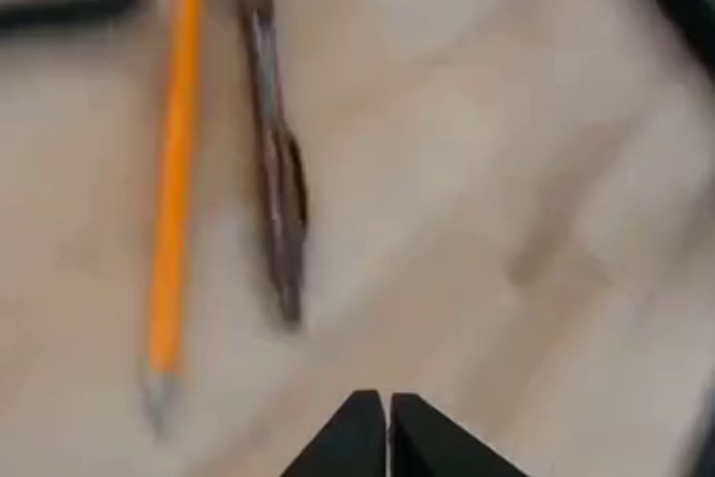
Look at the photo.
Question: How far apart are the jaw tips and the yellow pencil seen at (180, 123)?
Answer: I estimate 11.5 cm.

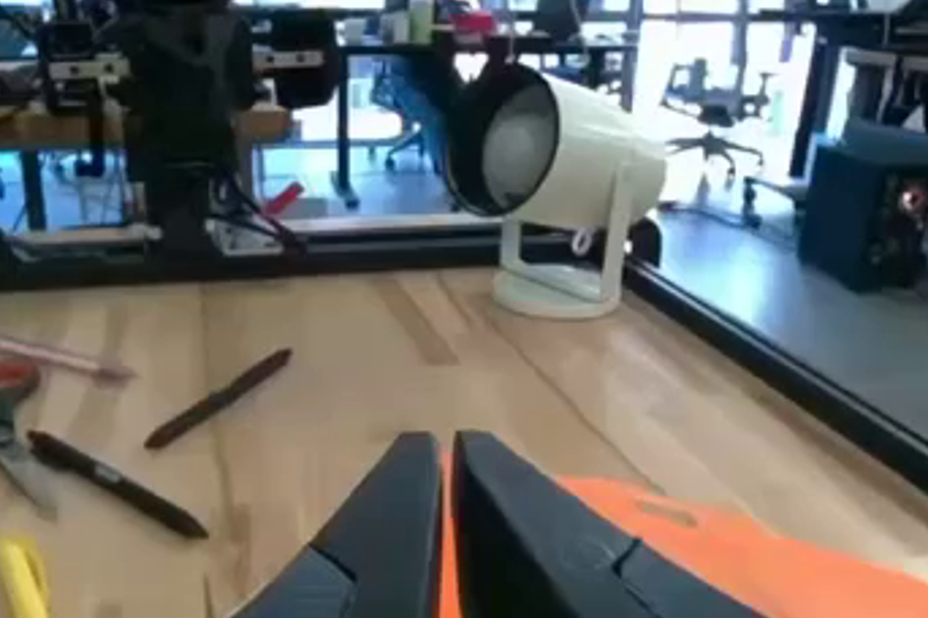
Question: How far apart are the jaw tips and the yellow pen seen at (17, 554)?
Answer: I estimate 31.1 cm.

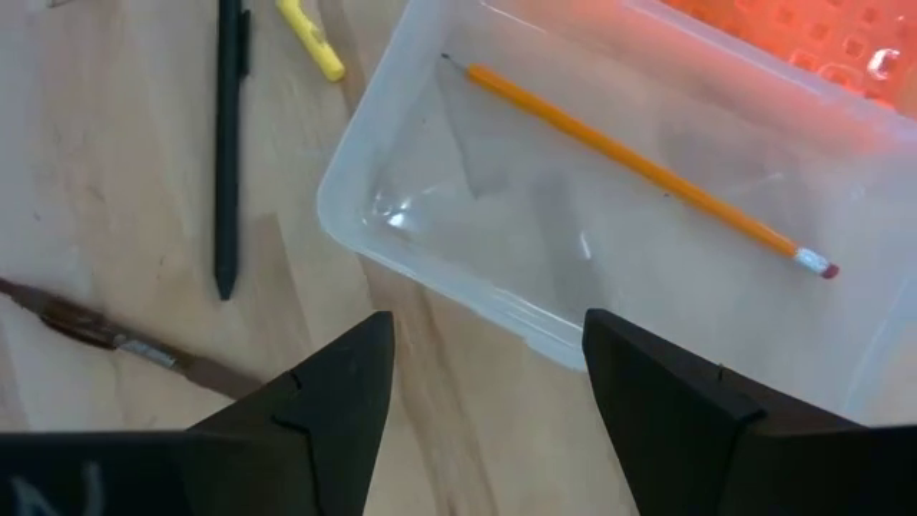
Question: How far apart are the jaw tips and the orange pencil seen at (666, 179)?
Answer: I estimate 13.4 cm.

